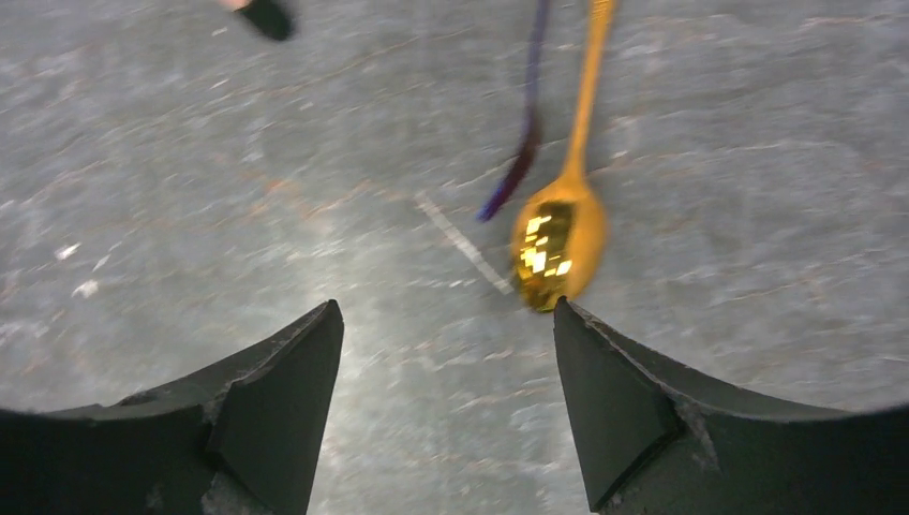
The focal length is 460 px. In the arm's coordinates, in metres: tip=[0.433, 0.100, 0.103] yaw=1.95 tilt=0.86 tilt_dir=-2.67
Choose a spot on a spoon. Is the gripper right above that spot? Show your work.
Spoon: pixel (557, 241)
Where the gripper would land: (468, 285)
Error right in the picture ~ 0.044 m
Error up in the picture ~ 0.022 m
Picture right, in the arm's axes = (cos(yaw), sin(yaw)) = (cos(1.95), sin(1.95)) = (-0.370, 0.929)
Picture up, in the arm's axes = (-sin(yaw), cos(yaw)) = (-0.929, -0.370)
Move = error right * picture right + error up * picture up = 0.044 * (-0.370, 0.929) + 0.022 * (-0.929, -0.370) = (-0.037, 0.033) m
New position = tip + move = (0.433, 0.100) + (-0.037, 0.033) = (0.396, 0.133) m
Distance to move = sqrt((-0.037)**2 + 0.033**2) = 0.050 m
Lined up (within 0.02 m)? 0.050 >= 0.02, so no
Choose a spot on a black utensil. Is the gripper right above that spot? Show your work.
Black utensil: pixel (525, 140)
Where the gripper would land: (468, 285)
Error right in the picture ~ 0.030 m
Error up in the picture ~ 0.074 m
Picture right, in the arm's axes = (cos(yaw), sin(yaw)) = (cos(1.95), sin(1.95)) = (-0.370, 0.929)
Picture up, in the arm's axes = (-sin(yaw), cos(yaw)) = (-0.929, -0.370)
Move = error right * picture right + error up * picture up = 0.030 * (-0.370, 0.929) + 0.074 * (-0.929, -0.370) = (-0.080, 0.000) m
New position = tip + move = (0.433, 0.100) + (-0.080, 0.000) = (0.353, 0.100) m
Distance to move = sqrt((-0.080)**2 + 0.000**2) = 0.080 m
Lined up (within 0.02 m)? 0.080 >= 0.02, so no
